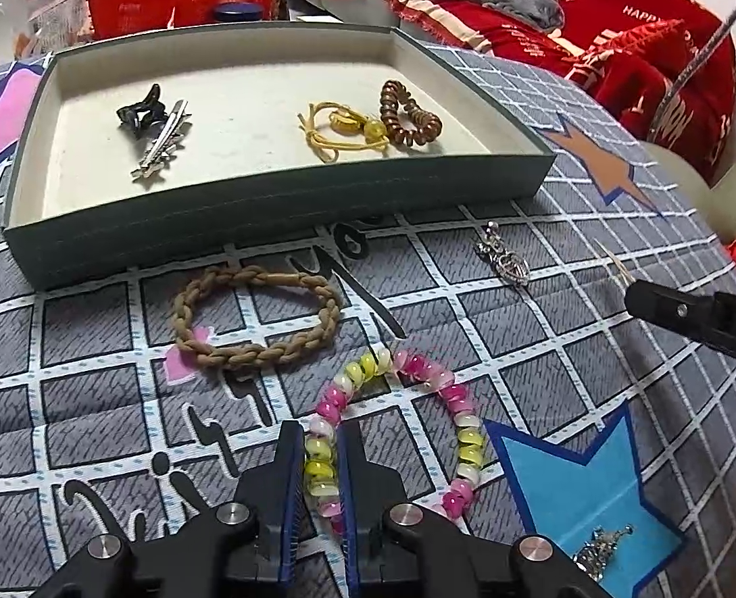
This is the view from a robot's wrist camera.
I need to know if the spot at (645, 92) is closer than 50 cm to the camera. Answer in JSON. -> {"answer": false}
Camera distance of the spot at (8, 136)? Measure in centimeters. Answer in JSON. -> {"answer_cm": 18.7}
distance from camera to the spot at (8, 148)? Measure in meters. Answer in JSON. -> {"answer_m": 0.180}
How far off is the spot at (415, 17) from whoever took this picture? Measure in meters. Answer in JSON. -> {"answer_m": 1.227}
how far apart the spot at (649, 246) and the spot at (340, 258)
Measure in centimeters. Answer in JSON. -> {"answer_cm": 25.7}
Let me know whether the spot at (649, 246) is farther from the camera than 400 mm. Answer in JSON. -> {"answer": false}
